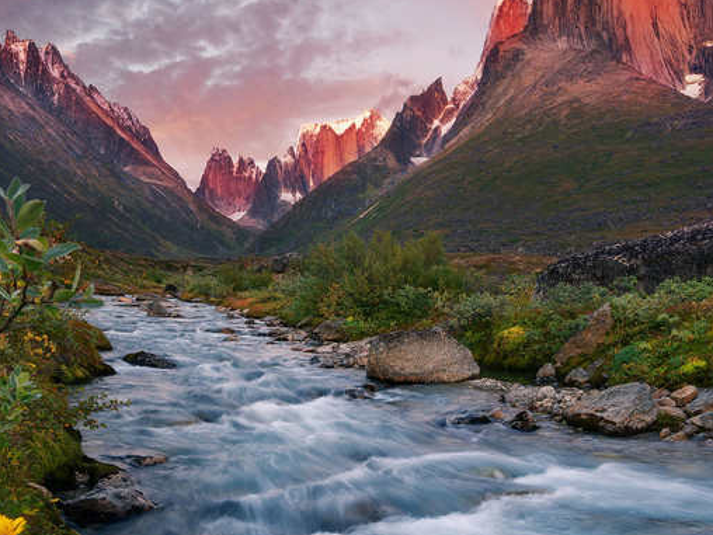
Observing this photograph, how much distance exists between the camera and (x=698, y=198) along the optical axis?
68.4m

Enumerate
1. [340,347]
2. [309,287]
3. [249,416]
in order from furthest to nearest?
[309,287]
[340,347]
[249,416]

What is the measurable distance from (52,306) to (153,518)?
19.0 feet

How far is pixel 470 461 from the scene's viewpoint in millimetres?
9312

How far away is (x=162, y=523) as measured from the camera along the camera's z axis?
645 cm

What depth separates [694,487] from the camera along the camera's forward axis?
7.82m

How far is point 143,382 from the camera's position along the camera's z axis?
44.7 feet

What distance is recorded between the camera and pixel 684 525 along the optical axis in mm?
6722

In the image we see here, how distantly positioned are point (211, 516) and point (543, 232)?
66.5 metres

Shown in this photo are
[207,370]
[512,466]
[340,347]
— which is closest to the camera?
[512,466]

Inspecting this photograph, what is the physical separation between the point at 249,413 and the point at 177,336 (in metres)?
12.2

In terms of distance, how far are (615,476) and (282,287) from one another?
27.9 m

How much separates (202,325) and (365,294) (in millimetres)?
9829

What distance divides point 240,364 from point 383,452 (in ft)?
28.0

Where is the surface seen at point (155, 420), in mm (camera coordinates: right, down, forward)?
(-3839, 3008, 10690)

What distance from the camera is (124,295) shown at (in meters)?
45.6

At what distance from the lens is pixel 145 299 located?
43.2 m

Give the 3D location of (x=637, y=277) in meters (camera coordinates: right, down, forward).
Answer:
(9.29, 0.56, 19.57)

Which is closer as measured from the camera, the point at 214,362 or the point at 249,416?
the point at 249,416

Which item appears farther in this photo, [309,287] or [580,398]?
[309,287]

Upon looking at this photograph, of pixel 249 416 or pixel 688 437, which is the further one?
pixel 249 416

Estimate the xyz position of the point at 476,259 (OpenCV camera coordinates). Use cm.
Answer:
(1070, -13, 5299)

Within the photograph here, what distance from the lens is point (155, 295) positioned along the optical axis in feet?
159
